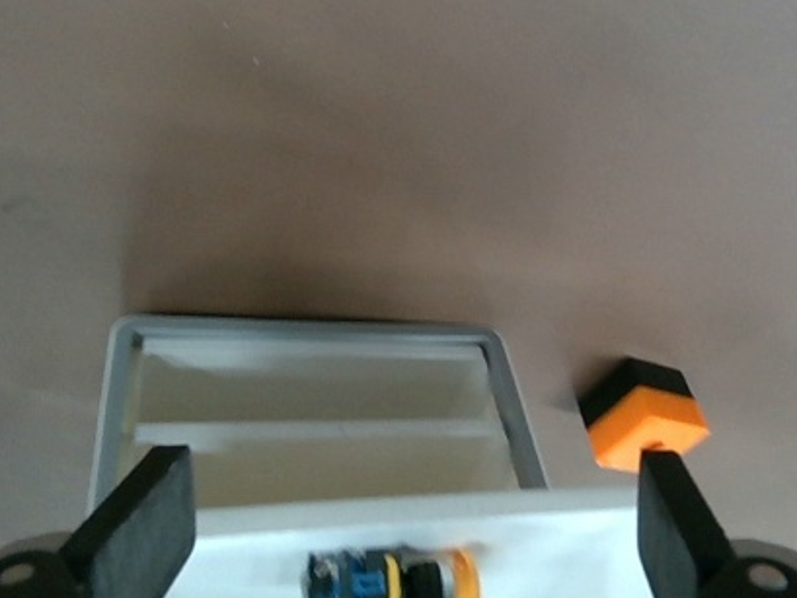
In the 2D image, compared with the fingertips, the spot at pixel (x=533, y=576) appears lower.
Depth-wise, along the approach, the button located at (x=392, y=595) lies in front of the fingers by 15.6cm.
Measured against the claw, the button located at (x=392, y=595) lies left.
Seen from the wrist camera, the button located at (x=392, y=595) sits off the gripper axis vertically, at 12.4cm down.
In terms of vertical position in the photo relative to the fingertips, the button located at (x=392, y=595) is further down.
